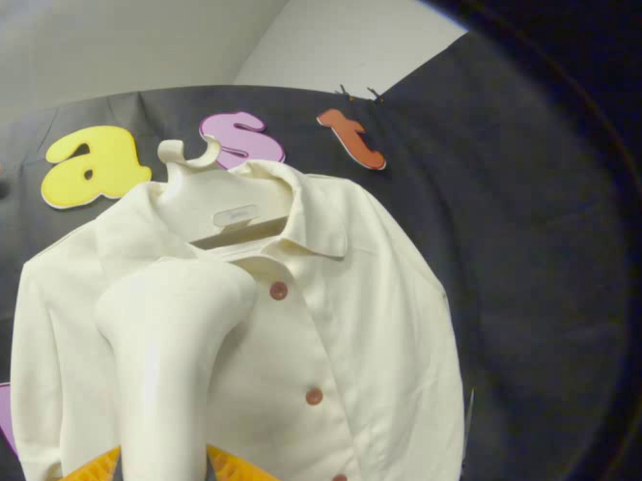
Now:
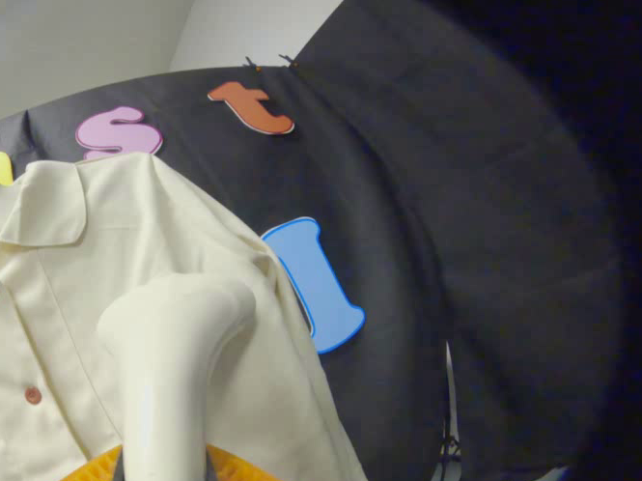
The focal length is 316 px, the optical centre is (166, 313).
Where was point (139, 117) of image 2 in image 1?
[260, 126]
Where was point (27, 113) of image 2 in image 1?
[140, 95]
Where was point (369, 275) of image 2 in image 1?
hidden
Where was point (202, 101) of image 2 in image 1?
[310, 123]
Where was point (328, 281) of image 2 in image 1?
hidden
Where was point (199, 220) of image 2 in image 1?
[410, 259]
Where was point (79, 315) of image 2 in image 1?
[357, 322]
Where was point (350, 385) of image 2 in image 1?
hidden
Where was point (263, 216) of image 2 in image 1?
hidden
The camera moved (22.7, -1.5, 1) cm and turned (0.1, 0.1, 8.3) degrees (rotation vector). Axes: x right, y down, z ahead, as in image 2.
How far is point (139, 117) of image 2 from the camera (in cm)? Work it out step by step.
In image 1: (260, 126)
Lens distortion: too large to triangulate
Estimated depth ≈ 66.8 cm
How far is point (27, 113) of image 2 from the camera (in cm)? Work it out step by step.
In image 1: (140, 95)
Lens distortion: too large to triangulate
Estimated depth ≈ 67.5 cm
